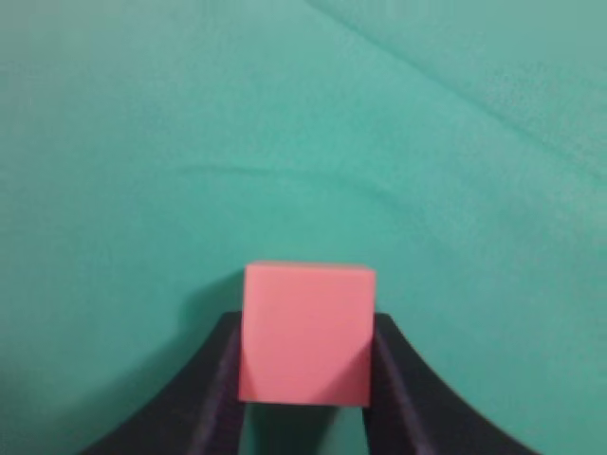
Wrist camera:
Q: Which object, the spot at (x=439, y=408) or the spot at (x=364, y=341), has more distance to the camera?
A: the spot at (x=364, y=341)
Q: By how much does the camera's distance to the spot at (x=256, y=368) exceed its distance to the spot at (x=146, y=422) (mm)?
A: 29 mm
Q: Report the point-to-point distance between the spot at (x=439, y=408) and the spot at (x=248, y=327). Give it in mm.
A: 44 mm
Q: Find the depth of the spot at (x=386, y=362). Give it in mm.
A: 91 mm
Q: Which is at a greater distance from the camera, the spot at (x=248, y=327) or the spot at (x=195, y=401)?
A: the spot at (x=248, y=327)
